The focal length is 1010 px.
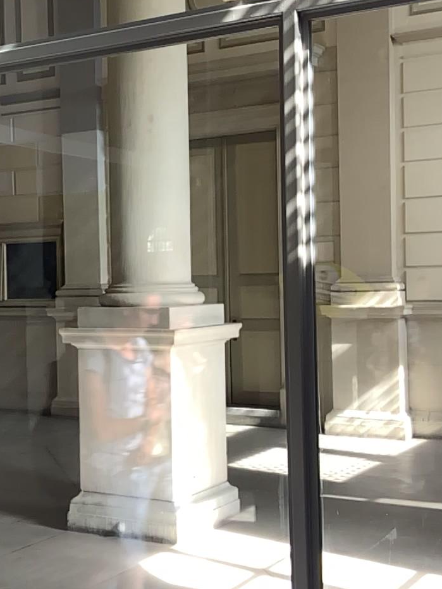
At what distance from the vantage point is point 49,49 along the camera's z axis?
9.61 feet

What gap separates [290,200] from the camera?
98.3 inches

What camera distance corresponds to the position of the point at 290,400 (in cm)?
253

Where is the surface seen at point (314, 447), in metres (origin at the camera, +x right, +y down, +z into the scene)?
(0.23, 0.38, 2.57)

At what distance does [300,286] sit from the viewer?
2526 millimetres

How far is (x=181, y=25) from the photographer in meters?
2.73

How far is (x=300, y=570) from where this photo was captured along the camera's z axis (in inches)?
103

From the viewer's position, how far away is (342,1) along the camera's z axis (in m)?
2.54

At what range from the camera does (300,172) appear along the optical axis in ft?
8.21

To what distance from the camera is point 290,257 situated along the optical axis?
2.51 meters
